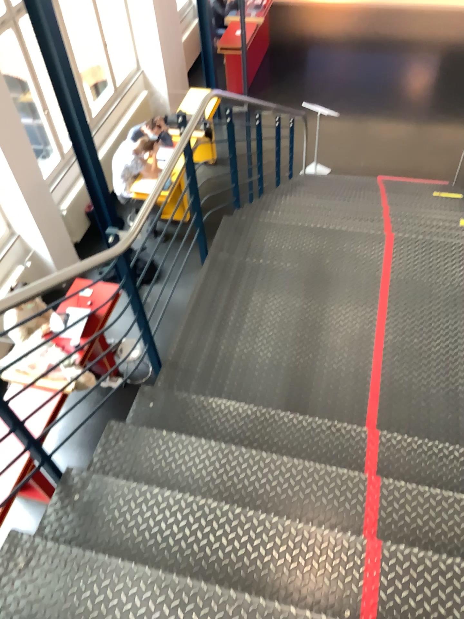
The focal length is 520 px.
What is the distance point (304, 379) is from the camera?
271 cm

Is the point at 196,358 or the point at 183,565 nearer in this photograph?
the point at 183,565

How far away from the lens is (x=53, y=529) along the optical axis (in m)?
1.75

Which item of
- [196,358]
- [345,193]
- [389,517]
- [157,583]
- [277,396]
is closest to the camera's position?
[157,583]

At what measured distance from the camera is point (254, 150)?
430 centimetres

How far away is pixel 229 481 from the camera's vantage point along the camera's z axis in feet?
6.69

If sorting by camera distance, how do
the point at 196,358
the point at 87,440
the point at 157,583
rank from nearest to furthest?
the point at 157,583
the point at 87,440
the point at 196,358

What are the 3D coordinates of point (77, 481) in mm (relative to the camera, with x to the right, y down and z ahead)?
(-577, 669, 1943)

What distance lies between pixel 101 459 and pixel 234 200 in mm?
2400

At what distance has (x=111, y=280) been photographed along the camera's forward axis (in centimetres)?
229

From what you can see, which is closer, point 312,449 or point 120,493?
point 120,493

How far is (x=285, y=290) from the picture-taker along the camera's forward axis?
3.15m

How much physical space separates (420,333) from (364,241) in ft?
2.71

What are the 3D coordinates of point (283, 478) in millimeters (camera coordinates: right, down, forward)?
(205, 695, 2047)

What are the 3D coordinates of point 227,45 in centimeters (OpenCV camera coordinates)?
(-3, -195, 393)

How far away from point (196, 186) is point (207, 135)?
1.56 feet

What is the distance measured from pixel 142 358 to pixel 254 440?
2.34 feet

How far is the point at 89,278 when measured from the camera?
2.16 metres

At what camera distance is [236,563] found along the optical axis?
1.68 metres

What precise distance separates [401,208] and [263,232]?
57.1 inches

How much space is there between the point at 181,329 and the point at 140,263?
0.64 m

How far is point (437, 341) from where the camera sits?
2793mm

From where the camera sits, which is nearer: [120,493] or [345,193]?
[120,493]
